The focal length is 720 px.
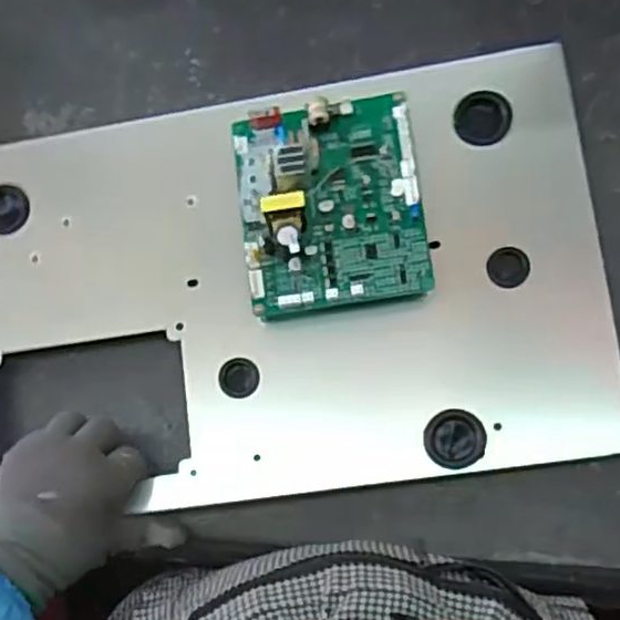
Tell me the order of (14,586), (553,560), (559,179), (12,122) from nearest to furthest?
(14,586), (553,560), (559,179), (12,122)

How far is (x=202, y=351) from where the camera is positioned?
0.539m

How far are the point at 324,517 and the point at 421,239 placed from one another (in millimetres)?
212

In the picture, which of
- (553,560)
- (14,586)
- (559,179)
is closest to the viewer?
(14,586)

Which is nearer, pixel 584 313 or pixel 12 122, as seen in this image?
pixel 584 313

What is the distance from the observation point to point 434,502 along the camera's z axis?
0.510 metres

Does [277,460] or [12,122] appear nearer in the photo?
[277,460]

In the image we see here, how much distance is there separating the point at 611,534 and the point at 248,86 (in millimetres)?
452

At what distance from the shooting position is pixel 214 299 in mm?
554

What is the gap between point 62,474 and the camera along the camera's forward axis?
1.499 feet

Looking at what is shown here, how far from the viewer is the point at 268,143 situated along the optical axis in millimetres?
568

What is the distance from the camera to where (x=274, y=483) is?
1.683 feet

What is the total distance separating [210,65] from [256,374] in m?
0.272

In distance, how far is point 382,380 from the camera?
1.754 feet

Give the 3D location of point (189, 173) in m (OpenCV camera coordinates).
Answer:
(-0.094, -0.103, 0.583)

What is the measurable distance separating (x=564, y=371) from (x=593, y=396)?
2.7 cm

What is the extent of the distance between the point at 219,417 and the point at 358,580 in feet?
0.602

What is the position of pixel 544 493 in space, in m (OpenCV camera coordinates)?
(0.168, 0.133, 0.513)

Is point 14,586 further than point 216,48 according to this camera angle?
No

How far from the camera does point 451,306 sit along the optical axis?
54.4cm

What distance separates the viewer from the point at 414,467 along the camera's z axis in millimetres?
512

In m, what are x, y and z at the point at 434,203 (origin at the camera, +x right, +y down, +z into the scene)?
(0.093, -0.077, 0.572)

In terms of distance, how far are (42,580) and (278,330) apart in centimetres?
24.2
